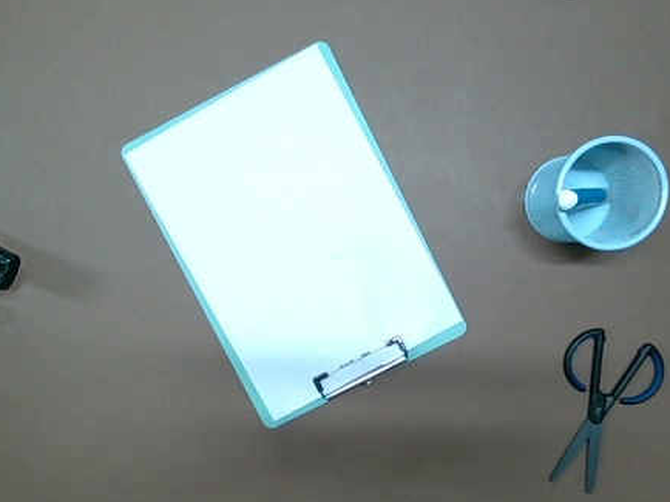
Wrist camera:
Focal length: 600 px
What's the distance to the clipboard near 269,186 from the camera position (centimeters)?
about 57.1 centimeters
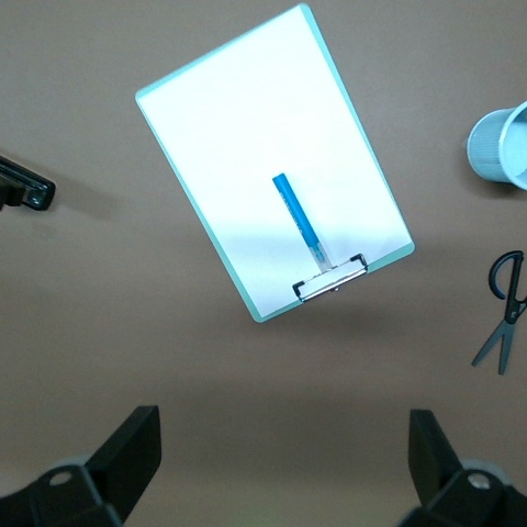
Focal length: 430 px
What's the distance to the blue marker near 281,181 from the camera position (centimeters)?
about 49.6 centimeters
